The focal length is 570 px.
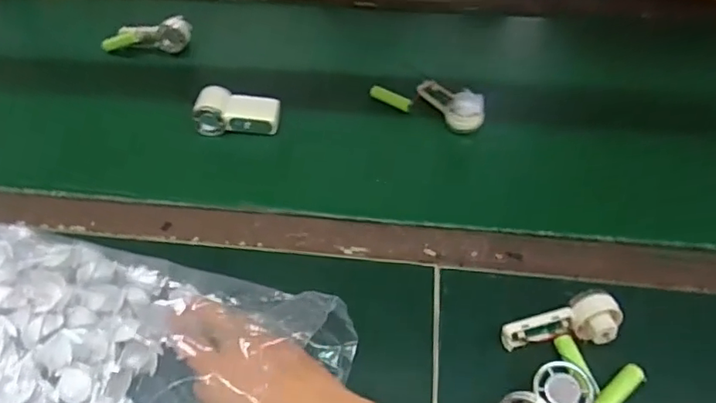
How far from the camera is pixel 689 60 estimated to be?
840 millimetres

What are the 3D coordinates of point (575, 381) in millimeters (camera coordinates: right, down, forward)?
(158, 132, 419)

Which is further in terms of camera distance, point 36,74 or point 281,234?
point 36,74

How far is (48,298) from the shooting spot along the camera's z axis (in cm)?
42.5

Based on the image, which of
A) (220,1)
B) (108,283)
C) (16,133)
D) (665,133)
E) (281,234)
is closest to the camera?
(108,283)

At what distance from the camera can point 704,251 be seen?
0.536 m

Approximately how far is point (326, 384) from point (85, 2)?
0.727m

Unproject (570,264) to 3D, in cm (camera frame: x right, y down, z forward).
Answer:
(18.8, 5.7, 51.5)

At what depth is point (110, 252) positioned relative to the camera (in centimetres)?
47.0

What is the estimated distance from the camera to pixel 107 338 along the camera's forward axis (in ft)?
1.417

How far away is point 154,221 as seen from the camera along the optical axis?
548mm

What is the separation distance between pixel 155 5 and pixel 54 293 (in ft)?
1.682

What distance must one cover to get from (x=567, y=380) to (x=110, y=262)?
14.70 inches

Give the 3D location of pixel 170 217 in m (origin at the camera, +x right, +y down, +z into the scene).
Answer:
(-0.186, 0.016, 0.550)

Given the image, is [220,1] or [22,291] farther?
[220,1]

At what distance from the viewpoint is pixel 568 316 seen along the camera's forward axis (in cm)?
45.4

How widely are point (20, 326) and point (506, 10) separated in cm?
73.3

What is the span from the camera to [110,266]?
0.464 meters

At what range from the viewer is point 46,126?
2.298 ft

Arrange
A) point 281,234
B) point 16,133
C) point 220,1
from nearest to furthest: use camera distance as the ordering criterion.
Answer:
1. point 281,234
2. point 16,133
3. point 220,1

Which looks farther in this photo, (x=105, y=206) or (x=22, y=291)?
(x=105, y=206)

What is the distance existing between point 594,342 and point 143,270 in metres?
0.375

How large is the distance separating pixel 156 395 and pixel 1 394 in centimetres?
10.8
